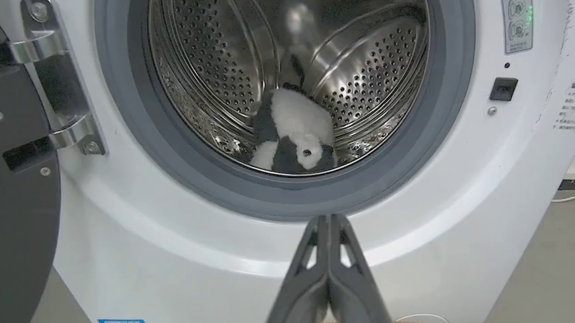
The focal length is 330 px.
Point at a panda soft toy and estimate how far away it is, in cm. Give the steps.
Position in the image: (293, 129)
Edge pixels: (253, 128), (332, 128)
Span in pixels = 332 − 253 = 79 px
Physical span ≈ 14.1 cm
Depth = focal length × physical span / span in pixels = 330 × 14.1 / 79 = 58.9 cm
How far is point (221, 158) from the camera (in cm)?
42.8
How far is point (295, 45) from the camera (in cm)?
63.5
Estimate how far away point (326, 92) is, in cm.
69.5
